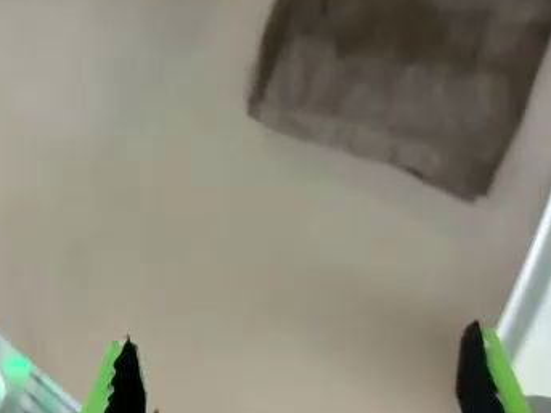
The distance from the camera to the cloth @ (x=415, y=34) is 306 millimetres.
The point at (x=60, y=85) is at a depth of 440 millimetres.
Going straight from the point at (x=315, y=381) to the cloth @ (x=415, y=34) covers 206 millimetres.
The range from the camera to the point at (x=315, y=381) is 340 millimetres.
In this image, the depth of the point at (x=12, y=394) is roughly 653 millimetres.
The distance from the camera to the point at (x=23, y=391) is 649 millimetres.
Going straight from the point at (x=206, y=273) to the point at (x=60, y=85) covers 200 millimetres.
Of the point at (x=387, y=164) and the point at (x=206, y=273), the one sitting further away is the point at (x=206, y=273).
